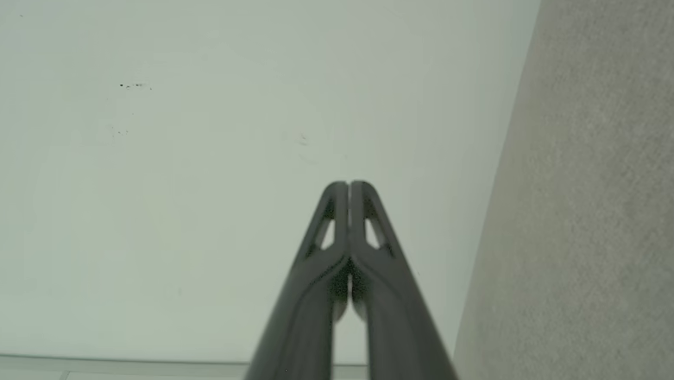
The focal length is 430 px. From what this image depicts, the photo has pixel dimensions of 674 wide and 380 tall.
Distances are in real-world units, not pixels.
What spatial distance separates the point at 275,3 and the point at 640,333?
498mm

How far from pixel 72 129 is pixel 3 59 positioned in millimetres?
131

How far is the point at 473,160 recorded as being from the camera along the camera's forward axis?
645 millimetres

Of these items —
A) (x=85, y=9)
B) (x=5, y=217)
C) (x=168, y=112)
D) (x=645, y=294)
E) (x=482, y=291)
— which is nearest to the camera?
(x=645, y=294)

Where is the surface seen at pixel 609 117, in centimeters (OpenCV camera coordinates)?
(14.6, -3.9, 22.0)

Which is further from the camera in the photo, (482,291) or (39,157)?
(39,157)

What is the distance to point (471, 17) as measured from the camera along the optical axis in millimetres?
516

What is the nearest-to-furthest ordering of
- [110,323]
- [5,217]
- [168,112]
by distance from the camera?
[168,112] → [5,217] → [110,323]

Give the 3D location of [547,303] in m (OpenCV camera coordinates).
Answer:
(0.149, 0.080, 0.298)

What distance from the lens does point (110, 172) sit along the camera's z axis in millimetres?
706

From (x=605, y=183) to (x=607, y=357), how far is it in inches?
3.77

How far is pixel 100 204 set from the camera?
749mm

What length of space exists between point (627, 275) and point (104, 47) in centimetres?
64.4

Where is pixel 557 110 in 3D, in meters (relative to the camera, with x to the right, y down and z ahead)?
(0.151, -0.054, 0.282)

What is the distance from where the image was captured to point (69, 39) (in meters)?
0.574

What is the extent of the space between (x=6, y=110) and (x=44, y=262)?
341 millimetres

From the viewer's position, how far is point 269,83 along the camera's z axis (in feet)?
1.940

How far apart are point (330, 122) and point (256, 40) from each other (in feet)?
0.507

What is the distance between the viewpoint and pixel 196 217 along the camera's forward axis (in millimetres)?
756

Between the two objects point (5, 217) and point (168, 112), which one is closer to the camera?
point (168, 112)

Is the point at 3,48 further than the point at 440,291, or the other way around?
the point at 440,291

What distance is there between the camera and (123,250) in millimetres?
813

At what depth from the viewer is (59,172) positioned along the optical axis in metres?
0.712
